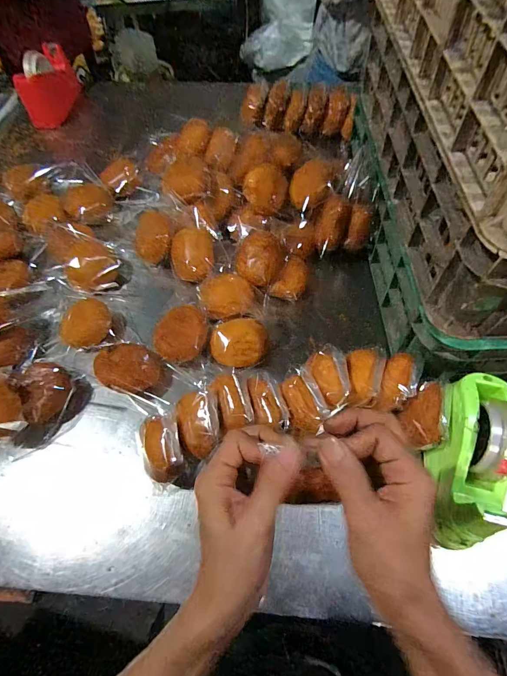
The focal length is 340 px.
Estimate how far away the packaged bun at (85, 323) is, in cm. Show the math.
Edge pixels: (60, 323), (111, 323)
True size ~ 8.6 cm
Apparent size = 111 - 60 = 51 px
Distance = focal length * true size / apparent size = 340 * 8.6 / 51 = 57.3 cm
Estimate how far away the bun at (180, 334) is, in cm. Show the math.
Edge pixels: (180, 305), (180, 365)
True size ~ 9.6 cm
Apparent size = 365 - 305 = 60 px
Distance = focal length * true size / apparent size = 340 * 9.6 / 60 = 54.4 cm
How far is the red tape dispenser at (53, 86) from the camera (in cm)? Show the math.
Edge pixels: (54, 43), (39, 129)
True size ~ 22.5 cm
Apparent size = sqrt((54 - 39)**2 + (129 - 43)**2) = 87 px
Distance = focal length * true size / apparent size = 340 * 22.5 / 87 = 87.9 cm
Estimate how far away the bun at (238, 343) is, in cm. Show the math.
Edge pixels: (209, 343), (267, 343)
True size ~ 9.3 cm
Apparent size = 267 - 209 = 58 px
Distance = focal length * true size / apparent size = 340 * 9.3 / 58 = 54.5 cm
